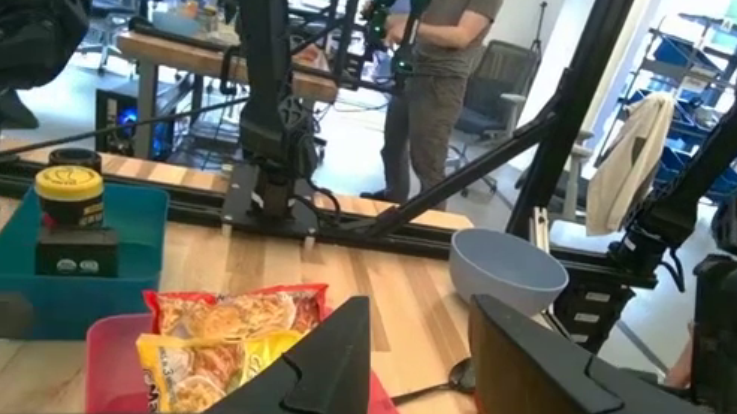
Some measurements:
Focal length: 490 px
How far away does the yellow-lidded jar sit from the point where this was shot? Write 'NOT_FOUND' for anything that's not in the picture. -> 41.8 centimetres
